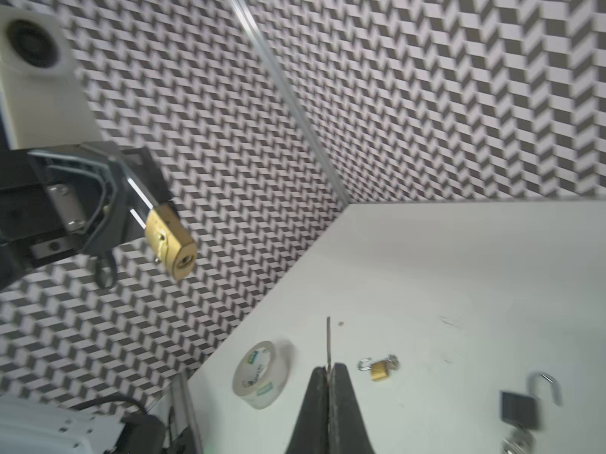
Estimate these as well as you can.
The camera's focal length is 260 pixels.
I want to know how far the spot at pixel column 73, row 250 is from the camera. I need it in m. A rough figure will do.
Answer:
0.18 m
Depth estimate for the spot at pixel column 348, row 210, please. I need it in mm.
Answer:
885 mm
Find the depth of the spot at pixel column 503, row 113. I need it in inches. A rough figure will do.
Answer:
17 in
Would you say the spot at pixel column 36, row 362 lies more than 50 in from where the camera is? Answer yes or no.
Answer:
No
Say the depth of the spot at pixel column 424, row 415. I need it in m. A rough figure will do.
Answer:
0.30 m
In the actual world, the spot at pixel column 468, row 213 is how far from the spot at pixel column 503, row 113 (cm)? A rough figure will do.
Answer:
19 cm
